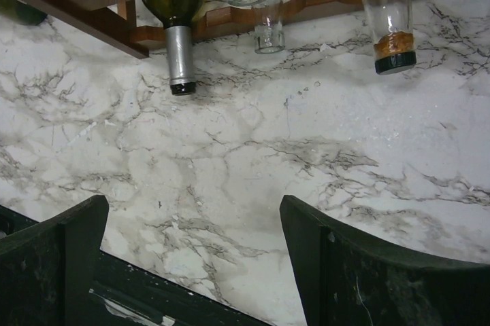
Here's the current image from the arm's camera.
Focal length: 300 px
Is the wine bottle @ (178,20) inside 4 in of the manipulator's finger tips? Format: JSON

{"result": false}

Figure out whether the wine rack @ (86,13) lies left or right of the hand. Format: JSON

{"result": "left"}

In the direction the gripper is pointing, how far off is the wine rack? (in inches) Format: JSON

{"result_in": 7.4}

